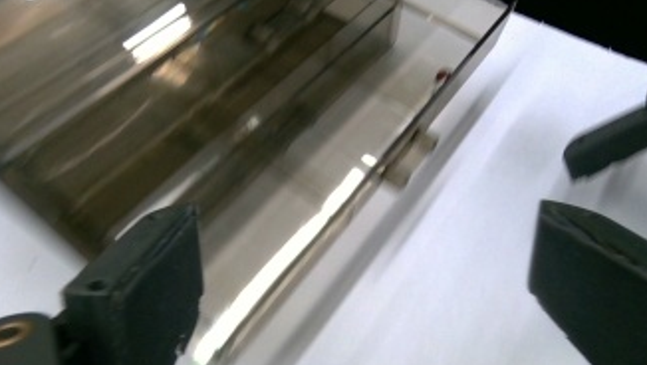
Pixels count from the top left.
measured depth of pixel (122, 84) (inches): 5.8
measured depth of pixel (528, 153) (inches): 10.0
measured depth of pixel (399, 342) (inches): 7.5
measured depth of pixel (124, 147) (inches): 6.1
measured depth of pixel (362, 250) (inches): 8.5
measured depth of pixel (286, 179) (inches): 9.5
